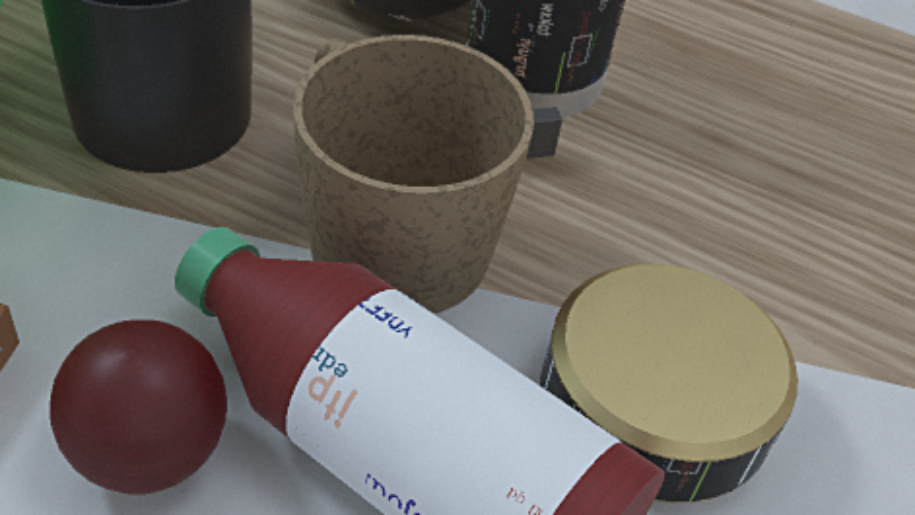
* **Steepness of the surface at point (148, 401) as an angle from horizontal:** 35 deg
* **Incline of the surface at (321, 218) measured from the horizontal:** 84 deg
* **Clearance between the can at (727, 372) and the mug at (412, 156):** 36mm
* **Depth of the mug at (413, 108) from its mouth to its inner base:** 72mm
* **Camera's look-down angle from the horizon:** 47 deg
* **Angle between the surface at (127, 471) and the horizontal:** 81 deg
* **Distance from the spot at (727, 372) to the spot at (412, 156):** 159mm
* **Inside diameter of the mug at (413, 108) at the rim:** 81mm
